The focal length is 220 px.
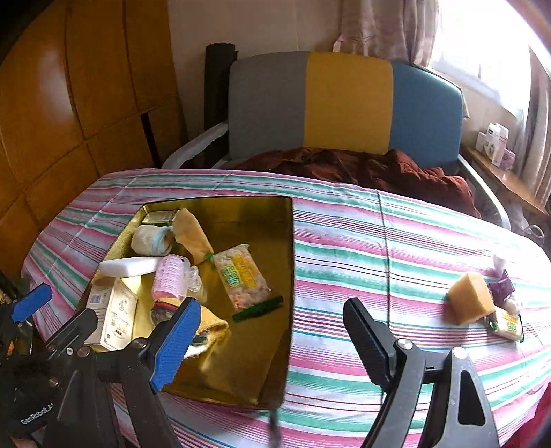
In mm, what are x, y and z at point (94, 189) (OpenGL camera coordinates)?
(-653, 142, -569)

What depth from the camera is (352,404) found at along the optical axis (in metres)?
0.147

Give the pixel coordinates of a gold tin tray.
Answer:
(276, 240)

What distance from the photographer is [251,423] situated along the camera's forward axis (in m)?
0.138

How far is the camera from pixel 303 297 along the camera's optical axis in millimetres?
253

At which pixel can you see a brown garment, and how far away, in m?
(380, 170), 0.670 m

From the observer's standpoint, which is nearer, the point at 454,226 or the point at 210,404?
the point at 210,404

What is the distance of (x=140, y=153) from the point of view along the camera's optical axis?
983 mm

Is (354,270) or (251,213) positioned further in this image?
(251,213)

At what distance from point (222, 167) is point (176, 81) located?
784 millimetres

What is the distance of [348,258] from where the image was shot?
11.60 inches

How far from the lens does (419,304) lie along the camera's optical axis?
0.229m

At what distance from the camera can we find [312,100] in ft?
2.637

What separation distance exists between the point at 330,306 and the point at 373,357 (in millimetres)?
180

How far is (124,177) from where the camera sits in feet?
1.929

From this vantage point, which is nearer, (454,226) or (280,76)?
(454,226)

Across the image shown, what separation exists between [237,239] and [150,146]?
1.070 meters

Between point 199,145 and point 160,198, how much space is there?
42.5 cm

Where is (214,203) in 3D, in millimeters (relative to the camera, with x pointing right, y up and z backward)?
(-99, 35, -343)
